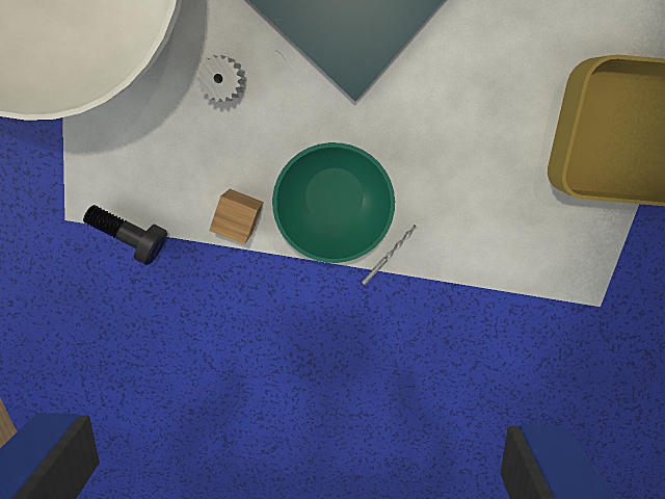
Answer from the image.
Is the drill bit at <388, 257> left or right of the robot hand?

right

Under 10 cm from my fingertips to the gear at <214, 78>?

nope

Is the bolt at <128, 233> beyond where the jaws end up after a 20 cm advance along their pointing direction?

yep

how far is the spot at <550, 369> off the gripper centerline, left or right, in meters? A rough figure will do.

0.18 m to the right

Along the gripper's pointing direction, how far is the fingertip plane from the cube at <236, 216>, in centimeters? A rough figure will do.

24 cm

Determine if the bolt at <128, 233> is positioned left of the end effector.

yep

